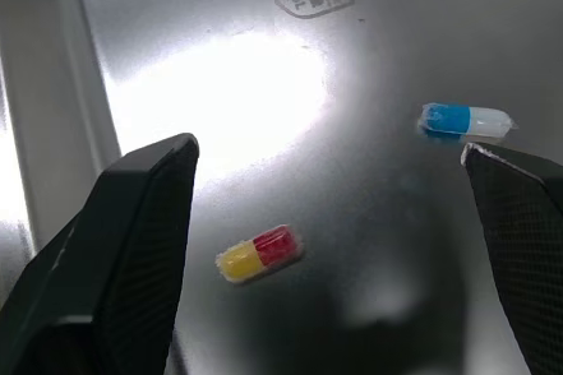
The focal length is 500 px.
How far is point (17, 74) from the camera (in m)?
0.137
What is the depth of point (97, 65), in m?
0.154
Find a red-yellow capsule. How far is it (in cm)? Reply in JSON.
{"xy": [258, 251], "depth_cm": 12.8}
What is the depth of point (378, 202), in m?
0.137
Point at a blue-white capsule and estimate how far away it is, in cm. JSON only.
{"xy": [469, 120], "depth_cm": 14.2}
